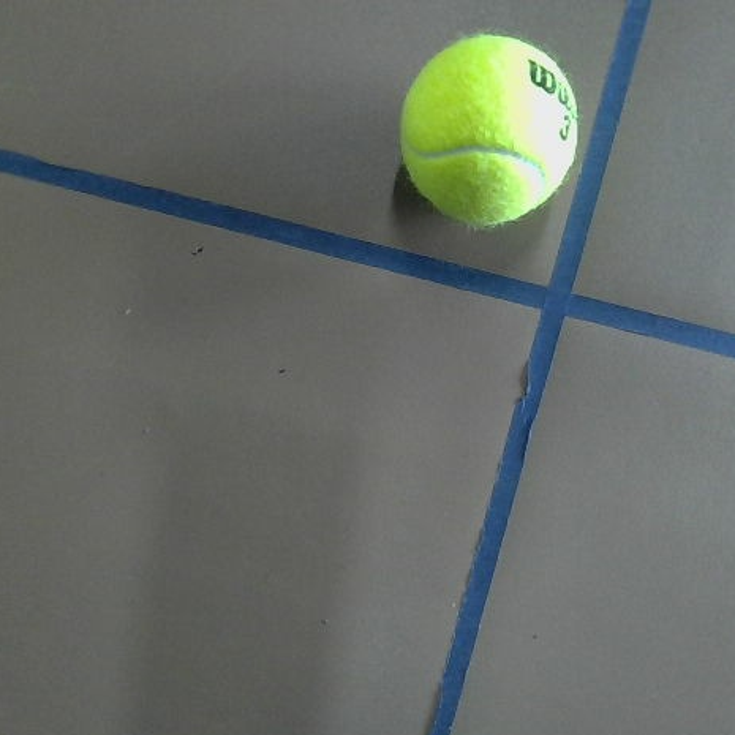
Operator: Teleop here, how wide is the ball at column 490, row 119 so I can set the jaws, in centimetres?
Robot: 6.6 cm
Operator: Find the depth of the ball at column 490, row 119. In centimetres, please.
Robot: 25.5 cm
